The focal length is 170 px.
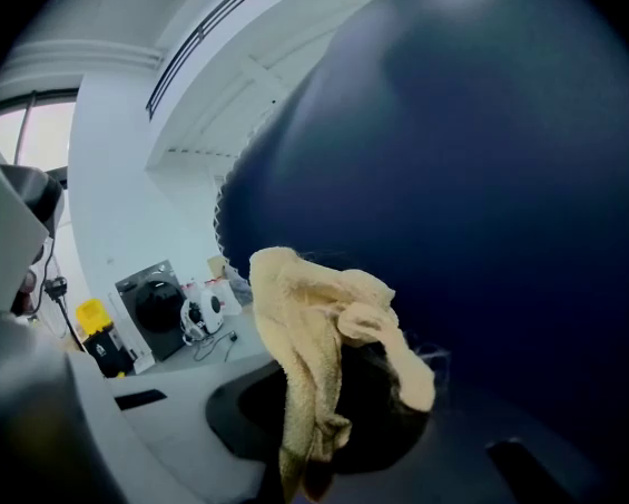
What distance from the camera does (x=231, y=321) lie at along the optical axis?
65.04 inches

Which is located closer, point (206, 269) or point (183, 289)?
point (183, 289)

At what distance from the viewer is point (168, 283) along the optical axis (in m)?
1.336

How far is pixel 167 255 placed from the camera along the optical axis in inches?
80.27

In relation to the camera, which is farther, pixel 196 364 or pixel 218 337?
pixel 218 337

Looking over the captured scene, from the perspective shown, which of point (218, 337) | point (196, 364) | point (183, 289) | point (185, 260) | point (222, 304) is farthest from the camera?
point (185, 260)

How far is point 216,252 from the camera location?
2.777 metres

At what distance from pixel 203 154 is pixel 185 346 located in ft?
10.754

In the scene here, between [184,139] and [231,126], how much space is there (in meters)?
0.794

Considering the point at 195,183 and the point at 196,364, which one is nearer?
the point at 196,364

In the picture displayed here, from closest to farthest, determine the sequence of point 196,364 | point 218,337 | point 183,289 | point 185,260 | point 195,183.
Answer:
point 196,364, point 218,337, point 183,289, point 185,260, point 195,183

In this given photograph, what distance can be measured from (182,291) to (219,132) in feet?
8.415

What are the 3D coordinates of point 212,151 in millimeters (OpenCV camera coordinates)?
(-1990, -1957, 2713)

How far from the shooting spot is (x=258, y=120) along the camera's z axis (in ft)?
7.899

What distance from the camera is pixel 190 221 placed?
8.077 feet

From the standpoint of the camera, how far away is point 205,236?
264.8 cm

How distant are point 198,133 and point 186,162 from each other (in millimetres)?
634

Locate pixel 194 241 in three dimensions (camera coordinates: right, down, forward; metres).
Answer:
(-1.996, -0.189, 2.460)

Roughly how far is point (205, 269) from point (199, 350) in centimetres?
166.5

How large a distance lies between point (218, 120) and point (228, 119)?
0.514ft

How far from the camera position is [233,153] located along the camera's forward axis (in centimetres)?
312.4

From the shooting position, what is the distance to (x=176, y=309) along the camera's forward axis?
132.8 centimetres

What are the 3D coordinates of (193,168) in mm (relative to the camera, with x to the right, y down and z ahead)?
(-2246, -1542, 2562)
